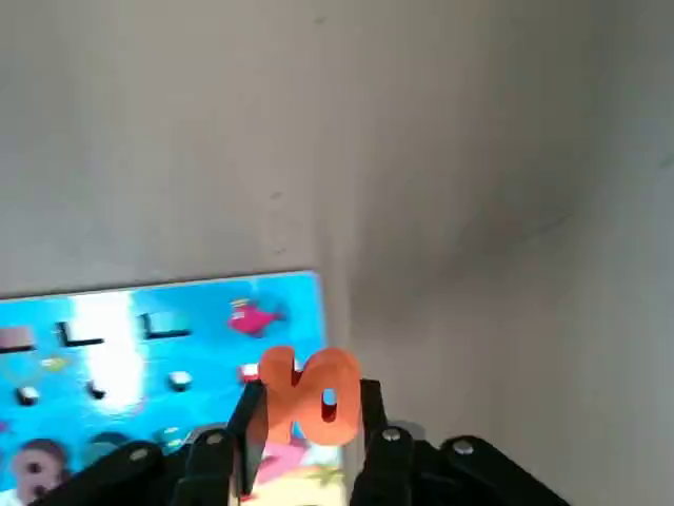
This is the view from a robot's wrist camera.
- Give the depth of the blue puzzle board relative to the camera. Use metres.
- 0.219m
